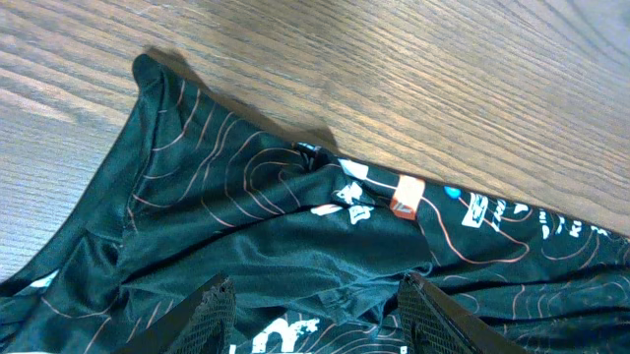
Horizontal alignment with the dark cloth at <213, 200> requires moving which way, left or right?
left
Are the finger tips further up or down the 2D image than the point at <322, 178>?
down
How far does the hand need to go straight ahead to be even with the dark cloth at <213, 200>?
12 cm
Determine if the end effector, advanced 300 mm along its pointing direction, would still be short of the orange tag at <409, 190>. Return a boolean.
false
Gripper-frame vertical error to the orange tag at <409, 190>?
6 cm down
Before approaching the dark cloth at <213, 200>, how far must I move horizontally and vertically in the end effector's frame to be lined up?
7 cm left, 4 cm down
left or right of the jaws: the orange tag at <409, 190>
right
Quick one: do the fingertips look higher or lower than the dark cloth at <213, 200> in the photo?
lower
